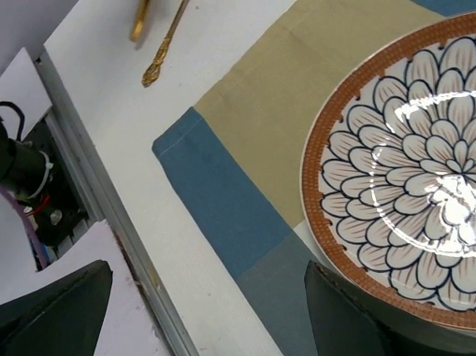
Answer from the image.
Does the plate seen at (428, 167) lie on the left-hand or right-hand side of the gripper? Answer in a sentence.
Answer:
Horizontally, the plate seen at (428, 167) is offset from the gripper to the right.
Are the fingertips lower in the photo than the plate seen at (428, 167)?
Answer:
Yes.
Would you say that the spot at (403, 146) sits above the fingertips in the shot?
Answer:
Yes.
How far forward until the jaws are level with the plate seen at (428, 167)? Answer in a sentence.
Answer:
The approach-axis offset between the TCP and the plate seen at (428, 167) is 0.113 m.
